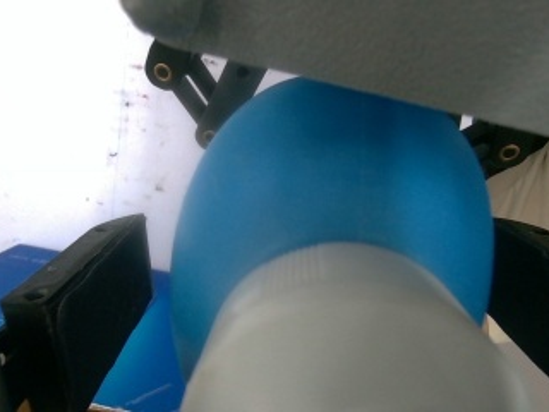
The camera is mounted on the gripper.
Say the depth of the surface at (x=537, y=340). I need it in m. About 0.078 metres
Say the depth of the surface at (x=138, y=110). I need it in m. About 0.319 metres
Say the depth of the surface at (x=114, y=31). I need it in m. About 0.305 metres
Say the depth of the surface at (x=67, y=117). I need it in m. About 0.323 metres
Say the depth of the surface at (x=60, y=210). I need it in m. About 0.344 metres
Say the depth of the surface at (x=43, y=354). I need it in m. About 0.062 metres
